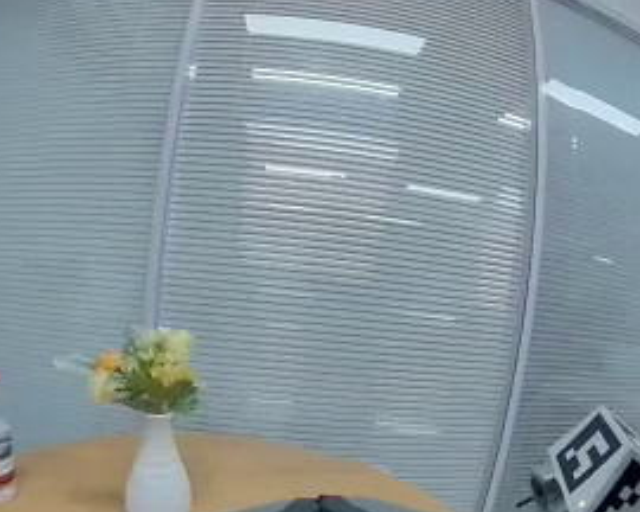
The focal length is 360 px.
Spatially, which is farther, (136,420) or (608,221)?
(608,221)

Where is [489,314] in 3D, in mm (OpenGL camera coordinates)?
(508, -163, -1006)

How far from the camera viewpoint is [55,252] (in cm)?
91.3

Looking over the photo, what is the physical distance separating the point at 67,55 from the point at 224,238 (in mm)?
828

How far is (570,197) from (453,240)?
0.469 m

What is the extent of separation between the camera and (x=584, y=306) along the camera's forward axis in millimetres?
1046

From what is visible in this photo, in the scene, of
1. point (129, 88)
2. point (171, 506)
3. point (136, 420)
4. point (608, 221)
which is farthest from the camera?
point (608, 221)

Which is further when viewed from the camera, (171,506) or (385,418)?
(385,418)

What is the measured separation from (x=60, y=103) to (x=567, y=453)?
1.395 m

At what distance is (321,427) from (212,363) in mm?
360

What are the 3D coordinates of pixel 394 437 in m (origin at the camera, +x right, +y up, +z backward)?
(0.225, -0.528, -0.952)

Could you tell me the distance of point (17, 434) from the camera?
2.792ft

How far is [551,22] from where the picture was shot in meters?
1.120

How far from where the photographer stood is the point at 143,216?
3.091 ft

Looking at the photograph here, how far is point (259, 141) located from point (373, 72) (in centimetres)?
39.8

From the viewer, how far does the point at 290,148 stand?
990mm

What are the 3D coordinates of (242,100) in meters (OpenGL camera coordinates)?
(-0.215, 0.447, -0.990)

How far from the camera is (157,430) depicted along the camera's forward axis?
44.4cm

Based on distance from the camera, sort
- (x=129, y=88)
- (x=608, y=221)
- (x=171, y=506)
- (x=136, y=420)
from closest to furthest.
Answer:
(x=171, y=506)
(x=136, y=420)
(x=129, y=88)
(x=608, y=221)

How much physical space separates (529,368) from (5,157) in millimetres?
1803

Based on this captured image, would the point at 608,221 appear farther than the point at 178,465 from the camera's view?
Yes

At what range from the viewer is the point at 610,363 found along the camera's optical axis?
104.7cm

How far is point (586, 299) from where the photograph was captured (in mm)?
1049
